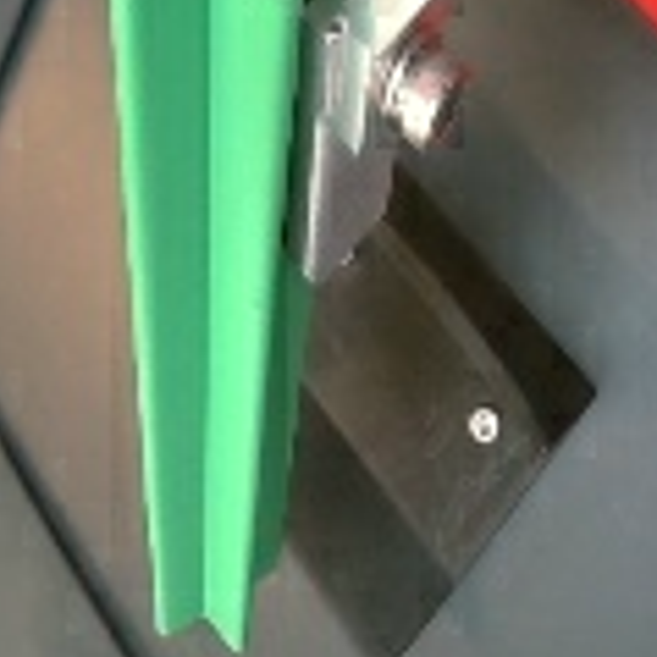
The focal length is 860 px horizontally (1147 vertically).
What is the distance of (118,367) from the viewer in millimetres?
414

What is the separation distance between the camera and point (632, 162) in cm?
30.6

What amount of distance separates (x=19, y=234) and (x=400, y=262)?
0.782ft

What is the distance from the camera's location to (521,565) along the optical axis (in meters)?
0.335

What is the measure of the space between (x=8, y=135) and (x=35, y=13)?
5.0 centimetres

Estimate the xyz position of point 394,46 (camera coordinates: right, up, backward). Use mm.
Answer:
(8, 26, -109)

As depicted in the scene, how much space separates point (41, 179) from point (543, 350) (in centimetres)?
25.7

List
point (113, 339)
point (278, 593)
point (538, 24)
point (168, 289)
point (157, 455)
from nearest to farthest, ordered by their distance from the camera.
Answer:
point (168, 289) < point (157, 455) < point (538, 24) < point (278, 593) < point (113, 339)

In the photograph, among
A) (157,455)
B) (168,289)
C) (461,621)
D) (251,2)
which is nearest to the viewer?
(251,2)

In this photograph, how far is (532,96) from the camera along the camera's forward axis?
0.318 meters

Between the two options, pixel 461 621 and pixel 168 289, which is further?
pixel 461 621

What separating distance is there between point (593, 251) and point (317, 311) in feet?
0.350

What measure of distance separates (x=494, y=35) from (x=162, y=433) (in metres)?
0.206

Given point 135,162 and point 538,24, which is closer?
point 135,162

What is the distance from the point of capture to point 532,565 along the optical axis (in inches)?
13.10

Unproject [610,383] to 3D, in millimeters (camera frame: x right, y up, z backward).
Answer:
(98, -15, -315)

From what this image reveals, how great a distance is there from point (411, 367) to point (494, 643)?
0.283 feet

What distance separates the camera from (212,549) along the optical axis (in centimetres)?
19.1

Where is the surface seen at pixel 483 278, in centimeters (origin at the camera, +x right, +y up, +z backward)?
(5.4, 1.3, -31.5)

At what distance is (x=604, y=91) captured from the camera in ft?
1.009

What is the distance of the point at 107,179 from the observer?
40.6cm

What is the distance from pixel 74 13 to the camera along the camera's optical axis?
407 millimetres

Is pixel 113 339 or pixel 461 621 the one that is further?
pixel 113 339
